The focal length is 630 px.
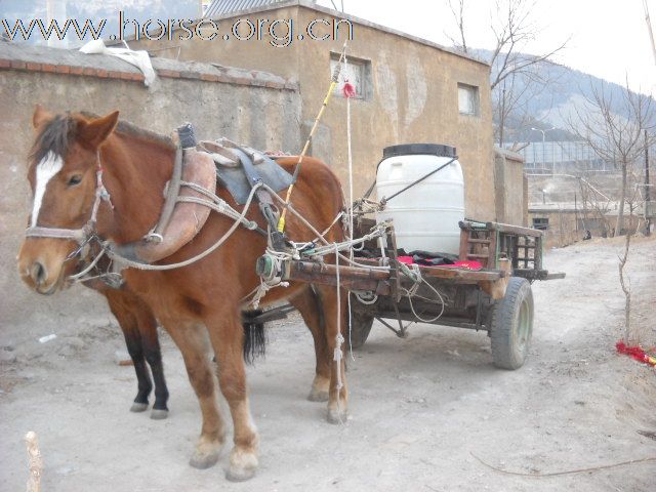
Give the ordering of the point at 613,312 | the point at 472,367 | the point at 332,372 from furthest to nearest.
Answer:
the point at 613,312 > the point at 472,367 > the point at 332,372

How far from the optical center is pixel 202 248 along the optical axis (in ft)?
10.2

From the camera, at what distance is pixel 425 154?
5230 mm

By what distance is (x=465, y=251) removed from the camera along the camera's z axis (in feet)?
16.0

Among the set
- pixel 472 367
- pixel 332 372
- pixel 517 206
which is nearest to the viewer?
pixel 332 372

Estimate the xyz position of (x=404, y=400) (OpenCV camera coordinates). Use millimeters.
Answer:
(539, 1089, 4477)

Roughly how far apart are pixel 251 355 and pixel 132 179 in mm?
1898

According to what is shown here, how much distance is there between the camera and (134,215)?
2.97m

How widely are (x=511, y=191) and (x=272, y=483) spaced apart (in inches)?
432

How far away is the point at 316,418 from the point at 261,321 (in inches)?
31.1

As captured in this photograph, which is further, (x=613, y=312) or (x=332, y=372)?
(x=613, y=312)

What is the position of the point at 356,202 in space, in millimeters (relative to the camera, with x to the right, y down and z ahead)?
(233, -360, 5238)

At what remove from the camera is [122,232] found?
9.72ft

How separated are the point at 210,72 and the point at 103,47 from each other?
44.4 inches

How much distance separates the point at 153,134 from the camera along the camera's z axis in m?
3.19

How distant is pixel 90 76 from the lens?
19.4ft

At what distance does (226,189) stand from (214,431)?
1.30 meters

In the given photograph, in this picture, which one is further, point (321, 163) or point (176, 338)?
point (321, 163)

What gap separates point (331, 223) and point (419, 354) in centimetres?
211

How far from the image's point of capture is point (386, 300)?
5.18 metres

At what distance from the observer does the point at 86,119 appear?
284 centimetres

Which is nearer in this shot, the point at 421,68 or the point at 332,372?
the point at 332,372

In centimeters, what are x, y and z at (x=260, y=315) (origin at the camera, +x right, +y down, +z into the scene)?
(-48, 49, 450)
